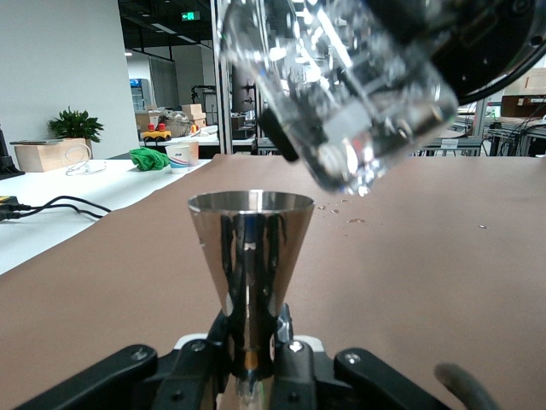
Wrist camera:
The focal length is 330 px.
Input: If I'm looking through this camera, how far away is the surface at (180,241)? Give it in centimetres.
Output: Approximately 51.9 centimetres
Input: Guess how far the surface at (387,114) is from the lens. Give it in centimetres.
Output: Approximately 15.4 centimetres
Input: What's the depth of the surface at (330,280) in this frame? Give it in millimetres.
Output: Approximately 398 millimetres
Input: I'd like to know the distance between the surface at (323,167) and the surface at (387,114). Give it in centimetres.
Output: Approximately 3.8 centimetres
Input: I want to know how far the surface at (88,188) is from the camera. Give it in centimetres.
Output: Approximately 90.4 centimetres
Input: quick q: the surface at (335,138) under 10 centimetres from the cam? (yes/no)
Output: No
